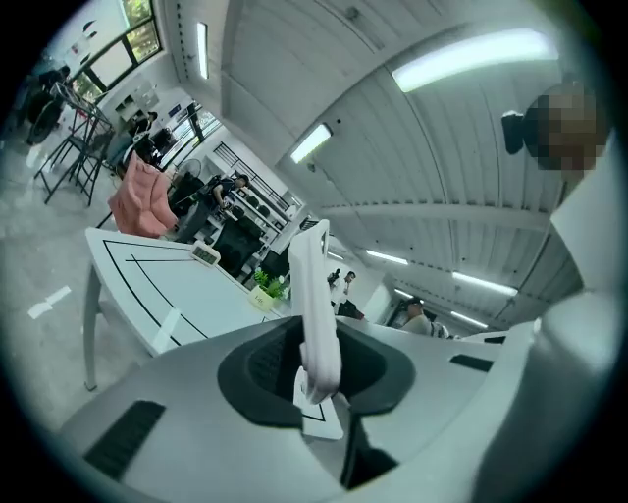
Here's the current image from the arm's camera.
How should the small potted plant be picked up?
Gently by the pot, keeping it upright
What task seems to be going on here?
Possibly tabletop handling with a gripper; the exact task isn't clear
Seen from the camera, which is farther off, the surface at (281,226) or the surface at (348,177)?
The surface at (281,226).
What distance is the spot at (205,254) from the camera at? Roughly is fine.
About 0.6 m.
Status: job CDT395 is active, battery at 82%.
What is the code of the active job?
CDT395
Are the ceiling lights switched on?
Yes, they are on
